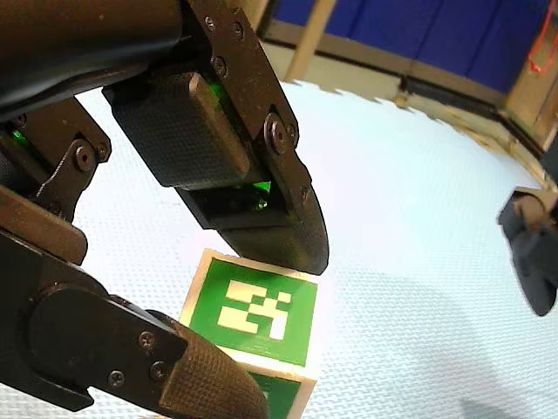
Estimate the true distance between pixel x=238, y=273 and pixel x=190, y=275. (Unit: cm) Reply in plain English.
The estimated distance from pixel x=190, y=275 to pixel x=238, y=273 is 18.2 cm.
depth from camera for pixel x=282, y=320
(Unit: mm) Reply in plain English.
The estimated depth of pixel x=282, y=320 from the camera is 134 mm.
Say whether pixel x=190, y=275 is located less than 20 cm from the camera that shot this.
no
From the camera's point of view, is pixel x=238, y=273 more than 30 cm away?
no
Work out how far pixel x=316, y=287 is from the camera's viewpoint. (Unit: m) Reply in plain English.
The depth of pixel x=316, y=287 is 0.144 m.
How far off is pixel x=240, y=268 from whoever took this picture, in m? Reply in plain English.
Pixel x=240, y=268 has a depth from the camera of 0.145 m.
